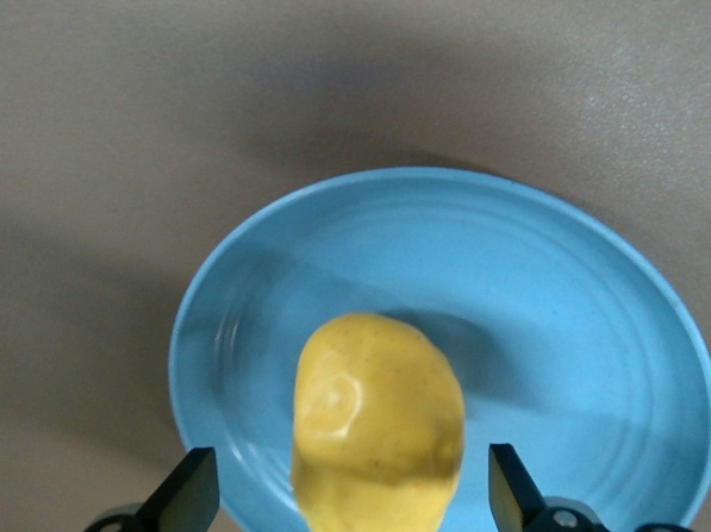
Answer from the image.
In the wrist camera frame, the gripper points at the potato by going up.
